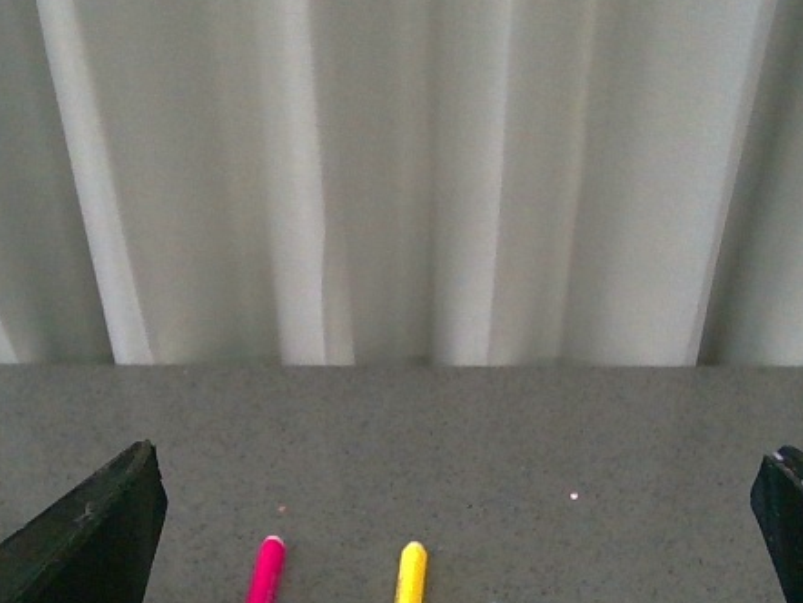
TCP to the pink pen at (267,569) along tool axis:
220 mm
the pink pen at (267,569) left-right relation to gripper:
left
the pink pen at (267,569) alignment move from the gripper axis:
left 81 mm, down 286 mm
